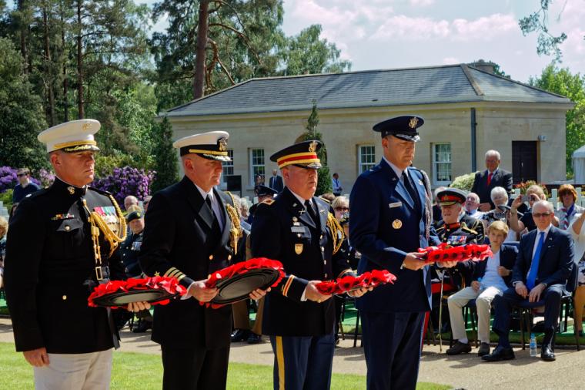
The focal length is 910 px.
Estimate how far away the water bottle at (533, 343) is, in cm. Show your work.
Endpoints: (532, 332), (533, 357)
True span: about 27.0 cm
Span in pixels = sqrt((533 - 532)^2 + (357 - 332)^2) = 25 px
Distance = focal length * true span / span in pixels = 910 * 27.0 / 25 = 982.8 cm
